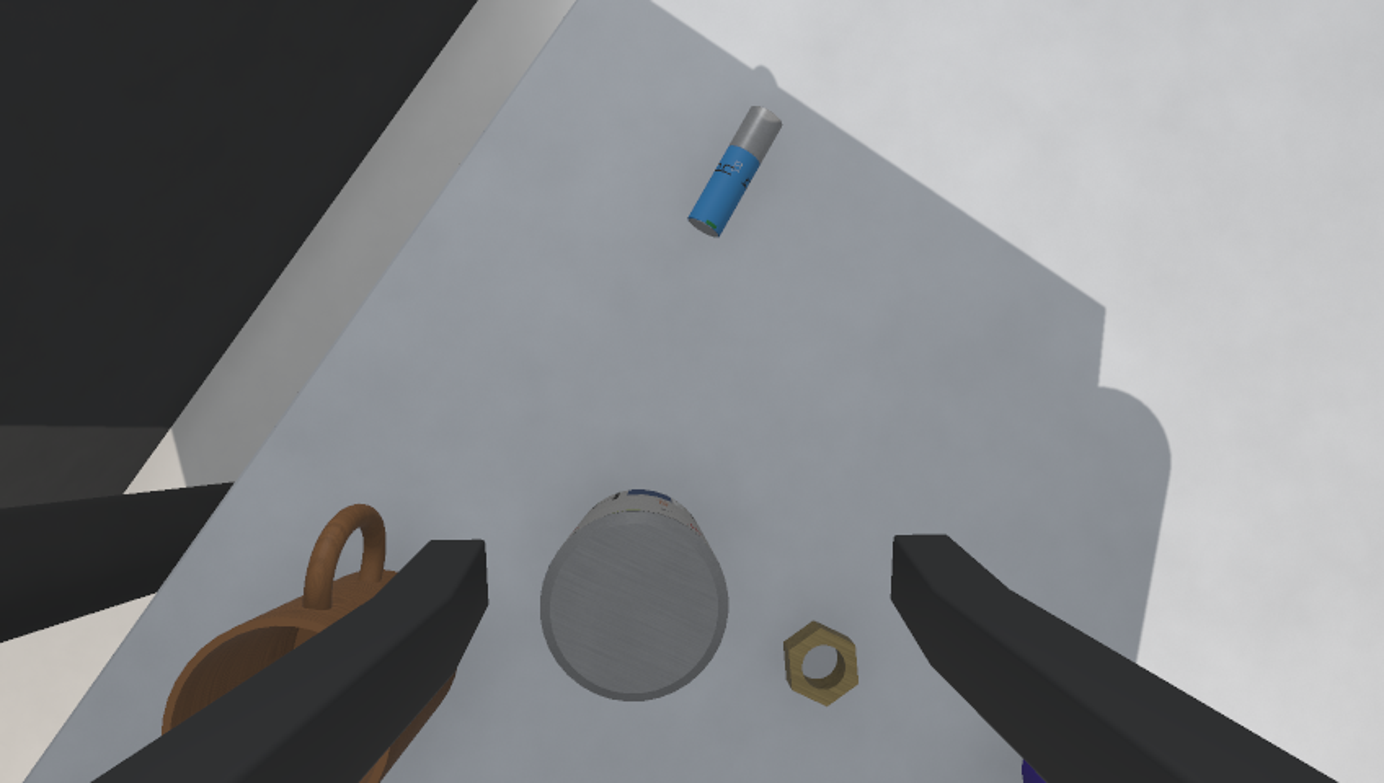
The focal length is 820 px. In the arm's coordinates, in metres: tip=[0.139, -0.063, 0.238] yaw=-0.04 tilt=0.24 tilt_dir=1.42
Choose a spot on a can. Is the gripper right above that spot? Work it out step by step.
Can: pixel (634, 599)
Spot straight below the gripper: (663, 483)
Offset right in the image ~ -0.013 m
Offset up in the image ~ -0.033 m
Image right, in the arm's axes = (cos(yaw), sin(yaw)) = (cos(-0.04), sin(-0.04)) = (0.999, -0.040)
Image up, in the arm's axes = (-sin(yaw), cos(yaw)) = (0.040, 0.999)
Move = offset right * image right + offset up * image up = -0.013 * (0.999, -0.040) + (-0.033) * (0.040, 0.999) = (-0.014, -0.032) m
New position = tip + move = (0.139, -0.063) + (-0.014, -0.032) = (0.125, -0.095) m
Length of the move = sqrt((-0.014)**2 + (-0.032)**2) = 0.035 m
Lined up (within 0.02 m)? 0.035 >= 0.02, so no
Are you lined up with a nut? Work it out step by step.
Nut: pixel (828, 684)
Spot straight below the gripper: (663, 483)
Offset right in the image ~ 0.079 m
Offset up in the image ~ -0.097 m
Image right, in the arm's axes = (cos(yaw), sin(yaw)) = (cos(-0.04), sin(-0.04)) = (0.999, -0.040)
Image up, in the arm's axes = (-sin(yaw), cos(yaw)) = (0.040, 0.999)
Move = offset right * image right + offset up * image up = 0.079 * (0.999, -0.040) + (-0.097) * (0.040, 0.999) = (0.075, -0.100) m
New position = tip + move = (0.139, -0.063) + (0.075, -0.100) = (0.214, -0.163) m
Length of the move = sqrt(0.075**2 + (-0.100)**2) = 0.125 m
Lined up (within 0.02 m)? 0.125 >= 0.02, so no
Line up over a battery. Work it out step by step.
Battery: pixel (735, 172)
Spot straight below the gripper: (663, 483)
Offset right in the image ~ 0.036 m
Offset up in the image ~ 0.151 m
Image right, in the arm's axes = (cos(yaw), sin(yaw)) = (cos(-0.04), sin(-0.04)) = (0.999, -0.040)
Image up, in the arm's axes = (-sin(yaw), cos(yaw)) = (0.040, 0.999)
Move = offset right * image right + offset up * image up = 0.036 * (0.999, -0.040) + 0.151 * (0.040, 0.999) = (0.042, 0.149) m
New position = tip + move = (0.139, -0.063) + (0.042, 0.149) = (0.181, 0.086) m
Length of the move = sqrt(0.042**2 + 0.149**2) = 0.155 m
Lined up to begin with (within 0.02 m)? 0.155 >= 0.02, so no
